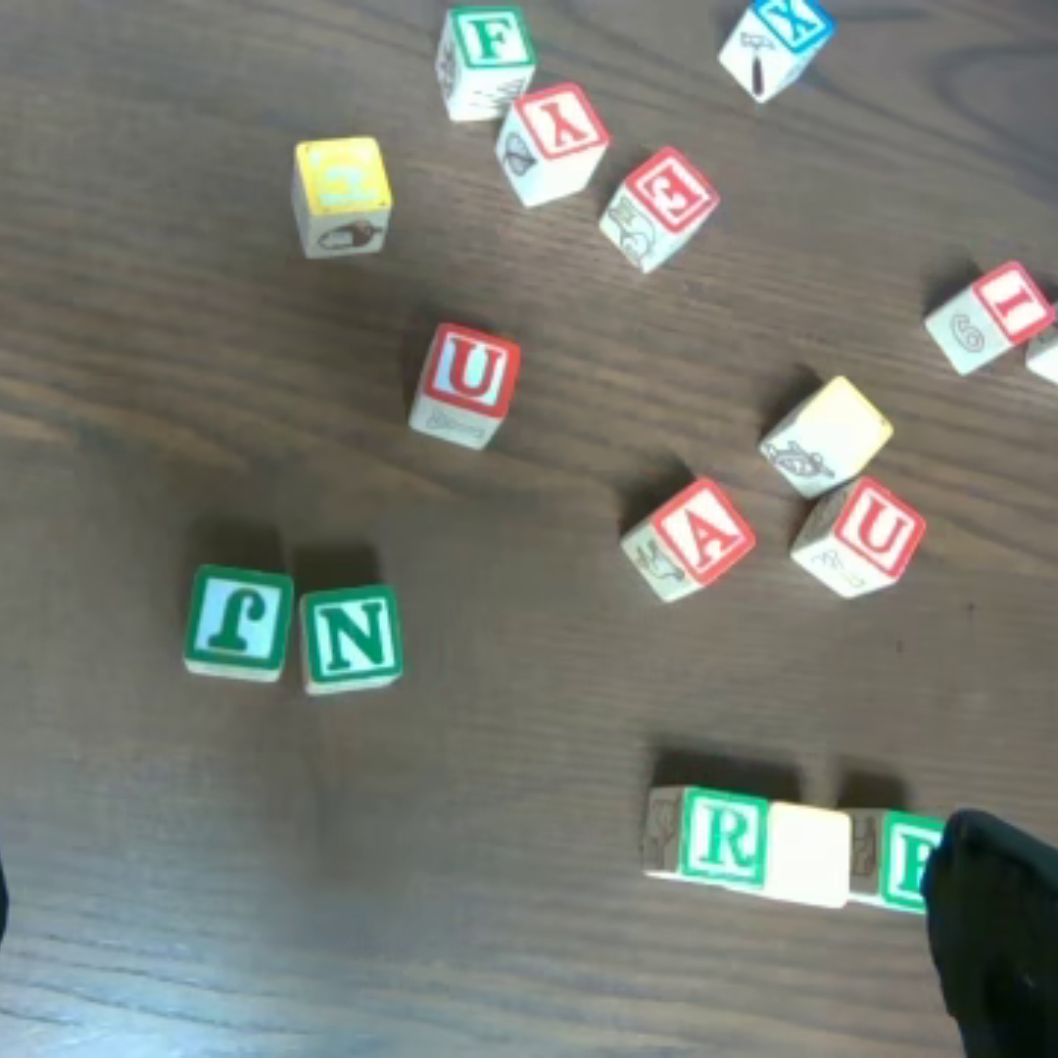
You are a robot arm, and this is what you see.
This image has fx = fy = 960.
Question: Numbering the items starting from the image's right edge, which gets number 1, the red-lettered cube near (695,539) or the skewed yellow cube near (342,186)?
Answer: the red-lettered cube

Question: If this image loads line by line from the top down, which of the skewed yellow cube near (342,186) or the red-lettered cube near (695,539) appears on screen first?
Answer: the skewed yellow cube

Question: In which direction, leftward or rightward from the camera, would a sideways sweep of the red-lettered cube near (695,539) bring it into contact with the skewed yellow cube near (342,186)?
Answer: leftward

